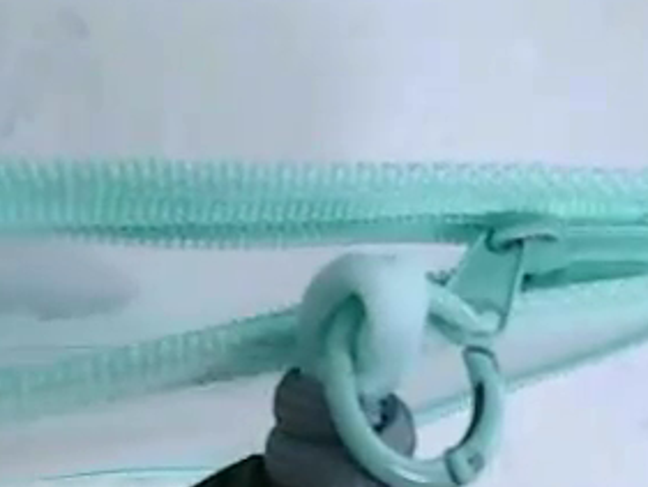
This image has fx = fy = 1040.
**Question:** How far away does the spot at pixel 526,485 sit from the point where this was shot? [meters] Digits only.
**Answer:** 0.350

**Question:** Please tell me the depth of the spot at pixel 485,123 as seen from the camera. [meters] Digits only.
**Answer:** 0.393

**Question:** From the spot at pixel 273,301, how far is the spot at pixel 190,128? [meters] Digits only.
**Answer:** 0.065

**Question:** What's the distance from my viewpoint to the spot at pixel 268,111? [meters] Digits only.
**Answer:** 0.368

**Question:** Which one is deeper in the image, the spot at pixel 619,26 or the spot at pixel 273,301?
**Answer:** spot at pixel 619,26

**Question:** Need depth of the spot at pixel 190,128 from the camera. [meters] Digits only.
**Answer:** 0.357

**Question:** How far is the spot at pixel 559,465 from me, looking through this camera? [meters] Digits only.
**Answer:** 0.357

